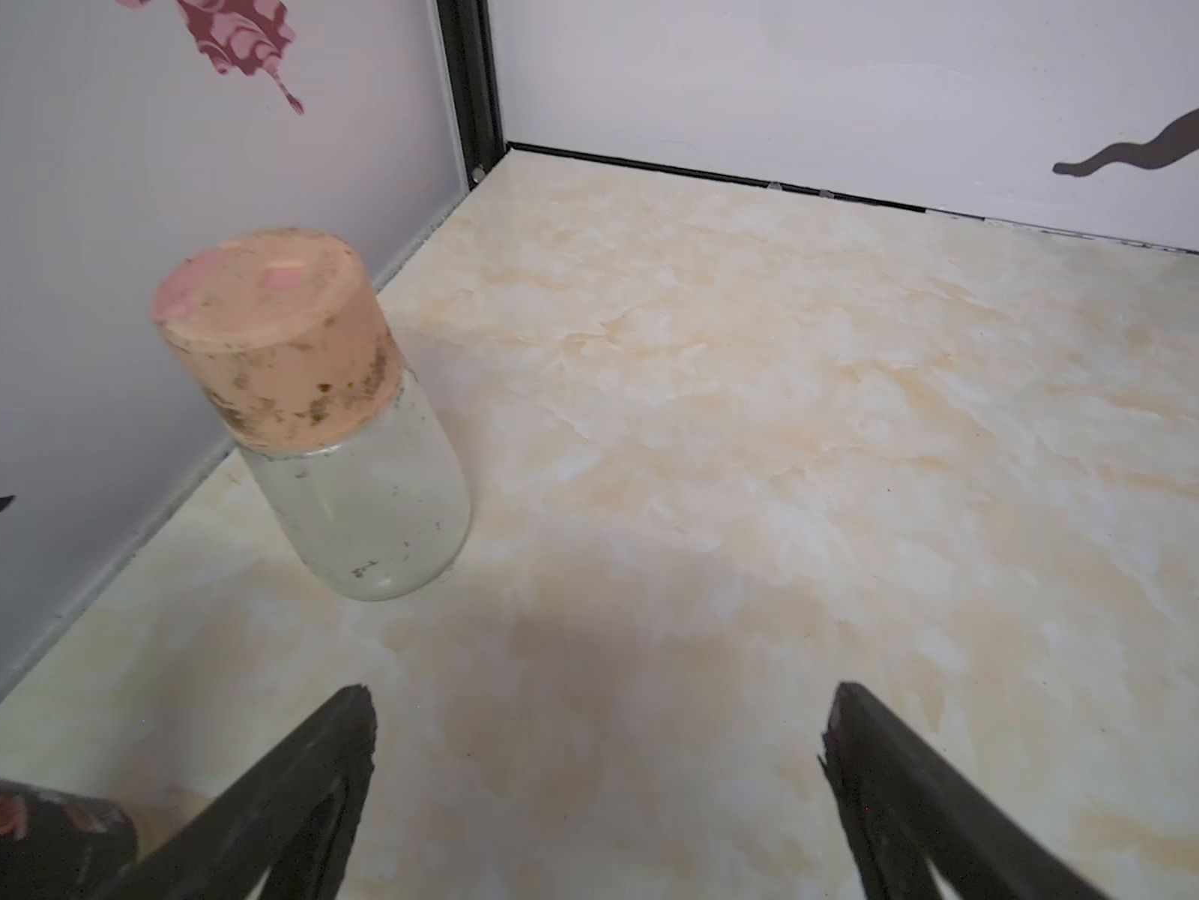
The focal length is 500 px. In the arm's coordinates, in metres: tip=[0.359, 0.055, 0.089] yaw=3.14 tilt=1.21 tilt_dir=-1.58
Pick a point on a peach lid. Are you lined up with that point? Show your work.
Peach lid: at (270, 323)
Where the gripper would land, going straight down: (591, 789)
Gap right in the picture ≈ -0.076 m
Gap up in the picture ≈ 0.070 m
Picture right, in the arm's axes = (cos(yaw), sin(yaw)) = (cos(3.14), sin(3.14)) = (-1.000, 0.002)
Picture up, in the arm's axes = (-sin(yaw), cos(yaw)) = (-0.002, -1.000)
Move = gap right × picture right + gap up × picture up = -0.076 × (-1.000, 0.002) + 0.070 × (-0.002, -1.000) = (0.076, -0.070) m
Target = tip + move = (0.359, 0.055) + (0.076, -0.070) = (0.435, -0.015) m
Distance to move = √(0.076² + (-0.070)²) = 0.103 m
Lined up (within 0.02 m)? 0.103 ≥ 0.02, so no
